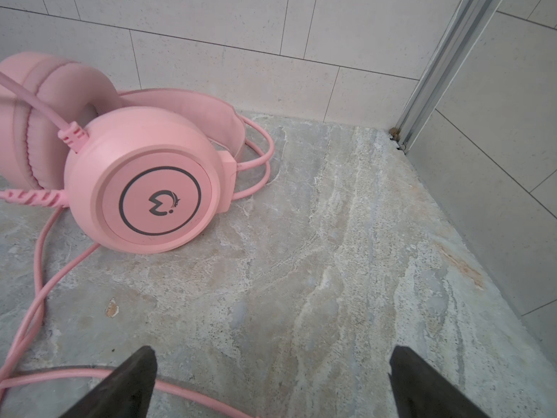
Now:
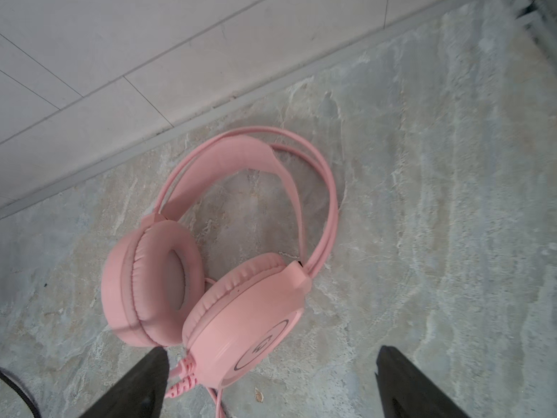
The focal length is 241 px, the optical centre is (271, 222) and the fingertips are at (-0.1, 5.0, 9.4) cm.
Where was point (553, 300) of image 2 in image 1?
[414, 279]
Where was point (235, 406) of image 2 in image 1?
[68, 317]
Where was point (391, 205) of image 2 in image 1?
[309, 193]
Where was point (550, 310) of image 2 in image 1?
[412, 285]
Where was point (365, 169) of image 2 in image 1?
[296, 169]
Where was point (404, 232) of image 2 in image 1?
[316, 210]
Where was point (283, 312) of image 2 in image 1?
[207, 155]
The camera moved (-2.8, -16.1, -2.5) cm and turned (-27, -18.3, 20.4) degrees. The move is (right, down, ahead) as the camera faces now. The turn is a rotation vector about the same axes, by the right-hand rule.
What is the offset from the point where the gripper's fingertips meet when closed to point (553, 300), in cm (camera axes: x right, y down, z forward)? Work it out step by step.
Match in image 1: (414, 279)
Lens distortion: small
Without the rotation = (414, 279) rotated by (27, 18.3, -20.4) degrees = (555, 70)
Shift in y = 70 - 300 = -230 px
Pixels from centre = 70 - 222 = -152 px
Depth = (focal length * move down - pixels from centre * move ahead) / shift = (241 * (-16.1) - (-152) * (-2.5)) / (-230) = (-3880.1 - 380) / (-230) = -4260.1 / (-230) = 18.5 cm
Right of the camera ~ 21.7 cm
Down from the camera ~ 5.5 cm
From the fingertips = (right, down, depth) - fingertips = (21.7, 5.5, 18.5) - (-0.1, 5.0, 9.4) = (21.8, 0.5, 9.1) cm
Between the fingers? no
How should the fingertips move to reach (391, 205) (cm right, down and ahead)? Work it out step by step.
Match in image 1: (309, 193)
Lens distortion: small
Without the rotation = (309, 193) rotated by (27, 18.3, -20.4) degrees = (371, 16)
Shift in y = 16 - 205 = -189 px
Pixels from centre = 16 - 222 = -206 px
Depth = (focal length * move down - pixels from centre * move ahead) / shift = (241 * (-16.1) - (-206) * (-2.5)) / (-189) = (-3880.1 - 515) / (-189) = -4395.1 / (-189) = 23.3 cm
Right of the camera = (x - centre x) * depth / focal length = (391 - 271) * 23.3 / 241 = 11.6 cm
Down from the camera = (y - centre y) * depth / focal length = (205 - 222) * 23.3 / 241 = -1.6 cm
From the fingertips = (right, down, depth) - fingertips = (11.6, -1.6, 23.3) - (-0.1, 5.0, 9.4) = (11.7, -6.6, 13.9) cm
Between the fingers? no
